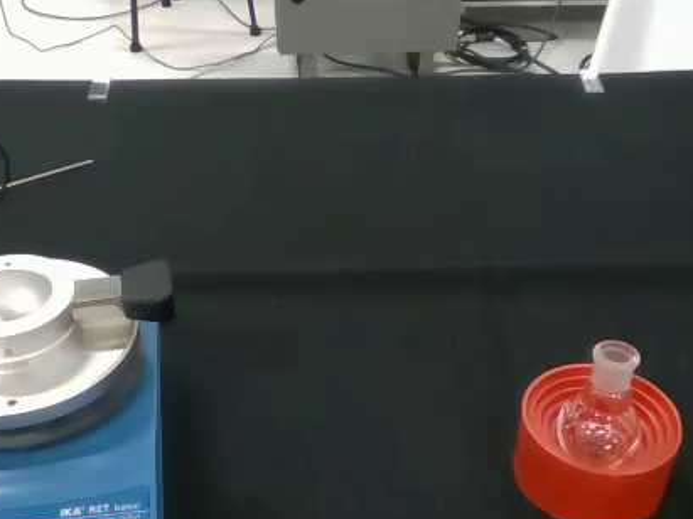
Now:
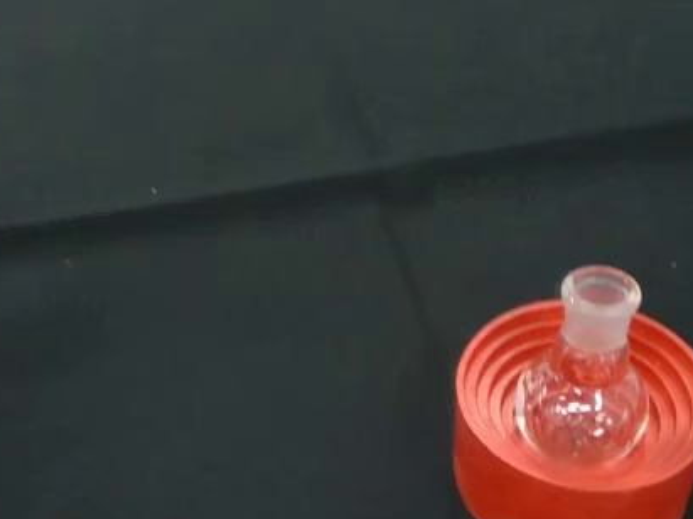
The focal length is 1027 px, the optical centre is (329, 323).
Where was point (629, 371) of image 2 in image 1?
[630, 409]
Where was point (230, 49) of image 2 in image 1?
[391, 171]
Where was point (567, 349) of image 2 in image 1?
[592, 389]
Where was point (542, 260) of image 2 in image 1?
[591, 344]
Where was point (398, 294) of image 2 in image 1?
[490, 351]
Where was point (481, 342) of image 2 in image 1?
[540, 382]
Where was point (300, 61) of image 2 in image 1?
[440, 186]
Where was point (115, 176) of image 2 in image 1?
[306, 248]
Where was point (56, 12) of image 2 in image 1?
[270, 128]
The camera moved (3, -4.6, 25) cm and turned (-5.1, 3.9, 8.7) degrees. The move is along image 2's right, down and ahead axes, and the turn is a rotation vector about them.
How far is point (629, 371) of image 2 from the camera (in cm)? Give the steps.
Match in image 1: (630, 409)
Lens distortion: small
Without the rotation = (630, 409) rotated by (5.1, -3.9, -8.7) degrees = (558, 277)
Disparity in y = 277 - 371 = -94 px
Pixels from centre = 277 - 323 = -46 px
Depth = (focal length * move down - pixels from centre * move ahead) / disparity = (1027 * (-4.6) - (-46) * 25) / (-94) = (-4724.2 - (-1150)) / (-94) = -3574.2 / (-94) = 38.0 cm
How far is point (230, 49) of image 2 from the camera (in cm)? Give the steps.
Match in image 1: (391, 171)
Lens distortion: small
Without the rotation = (391, 171) rotated by (5.1, -3.9, -8.7) degrees = (291, 74)
Disparity in x = 291 - 230 = 61 px
Pixels from centre = 291 - 329 = -38 px
Depth = (focal length * move right - pixels from centre * move ahead) / disparity = (1027 * 3 - (-38) * 25) / 61 = (3081 - (-950)) / 61 = 4031 / 61 = 66.1 cm
